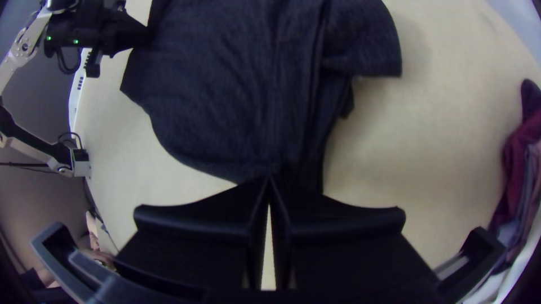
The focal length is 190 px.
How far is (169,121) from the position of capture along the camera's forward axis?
0.195m

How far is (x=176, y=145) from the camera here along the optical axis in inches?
7.29

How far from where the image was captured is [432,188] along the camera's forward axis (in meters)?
0.113

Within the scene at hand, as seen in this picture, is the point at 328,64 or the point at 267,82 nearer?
the point at 328,64

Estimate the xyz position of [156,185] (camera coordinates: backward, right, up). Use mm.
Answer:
(-227, -159, -79)

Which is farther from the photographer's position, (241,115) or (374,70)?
(241,115)

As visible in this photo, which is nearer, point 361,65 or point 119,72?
point 361,65

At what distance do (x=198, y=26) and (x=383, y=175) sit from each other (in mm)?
251

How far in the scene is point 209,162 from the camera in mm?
171

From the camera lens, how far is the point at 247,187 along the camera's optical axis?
0.078 metres

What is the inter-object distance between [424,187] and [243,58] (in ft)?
0.656

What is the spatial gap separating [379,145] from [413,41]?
0.335 ft

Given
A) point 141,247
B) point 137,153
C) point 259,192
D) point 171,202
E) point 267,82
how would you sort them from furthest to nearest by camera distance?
point 137,153 > point 171,202 > point 267,82 > point 259,192 > point 141,247

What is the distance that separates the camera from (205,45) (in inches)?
7.56

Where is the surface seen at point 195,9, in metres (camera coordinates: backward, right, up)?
(-0.208, -0.100, 0.159)

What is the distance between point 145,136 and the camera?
241 mm

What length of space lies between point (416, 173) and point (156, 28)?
1.217ft

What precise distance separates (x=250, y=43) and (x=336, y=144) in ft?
0.397

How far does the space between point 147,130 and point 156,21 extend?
17.4 centimetres

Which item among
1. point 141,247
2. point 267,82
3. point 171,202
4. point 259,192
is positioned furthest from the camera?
point 171,202

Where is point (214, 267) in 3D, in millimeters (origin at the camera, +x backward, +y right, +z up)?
(-30, -11, -28)

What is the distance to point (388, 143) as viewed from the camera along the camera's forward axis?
0.435 feet

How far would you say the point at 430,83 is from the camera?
4.71 inches
